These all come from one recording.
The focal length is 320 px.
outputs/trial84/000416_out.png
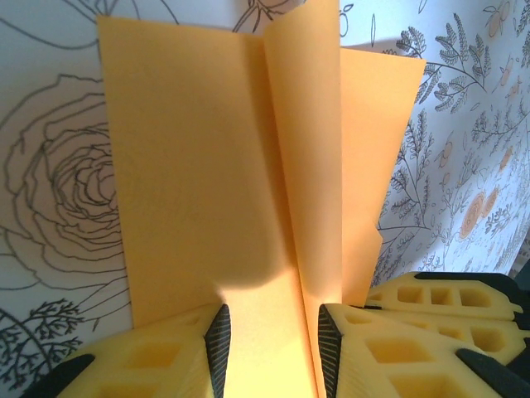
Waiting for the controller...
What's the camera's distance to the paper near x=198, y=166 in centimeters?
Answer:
7.1
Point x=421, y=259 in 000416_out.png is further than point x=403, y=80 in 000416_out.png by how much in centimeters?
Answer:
8.8
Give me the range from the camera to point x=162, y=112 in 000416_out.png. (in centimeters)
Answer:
6.2
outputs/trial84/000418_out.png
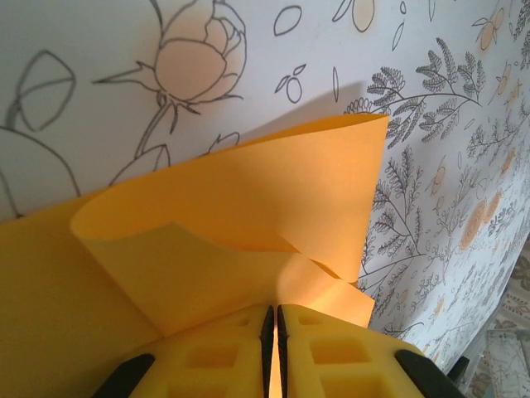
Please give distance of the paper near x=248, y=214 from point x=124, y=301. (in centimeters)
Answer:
3.3
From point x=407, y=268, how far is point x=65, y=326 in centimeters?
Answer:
15.1
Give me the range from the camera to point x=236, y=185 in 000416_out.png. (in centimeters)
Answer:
7.9
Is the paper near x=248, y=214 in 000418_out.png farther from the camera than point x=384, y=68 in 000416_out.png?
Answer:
No.
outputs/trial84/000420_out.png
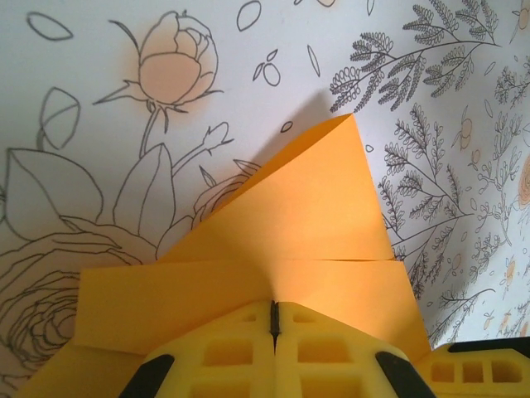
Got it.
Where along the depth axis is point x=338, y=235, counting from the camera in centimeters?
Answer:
10.0
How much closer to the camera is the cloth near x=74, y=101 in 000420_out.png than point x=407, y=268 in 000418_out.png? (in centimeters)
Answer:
10.8
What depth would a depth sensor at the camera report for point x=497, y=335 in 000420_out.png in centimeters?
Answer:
24.1
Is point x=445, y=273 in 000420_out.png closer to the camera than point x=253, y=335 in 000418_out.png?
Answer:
No.
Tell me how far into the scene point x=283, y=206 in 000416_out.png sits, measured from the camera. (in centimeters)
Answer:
9.2
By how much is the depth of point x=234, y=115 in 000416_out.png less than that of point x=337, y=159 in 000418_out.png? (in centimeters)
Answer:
2.1
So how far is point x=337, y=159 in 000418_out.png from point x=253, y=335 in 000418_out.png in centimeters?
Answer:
5.3
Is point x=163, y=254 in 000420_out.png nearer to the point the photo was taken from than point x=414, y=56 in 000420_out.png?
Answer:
Yes.
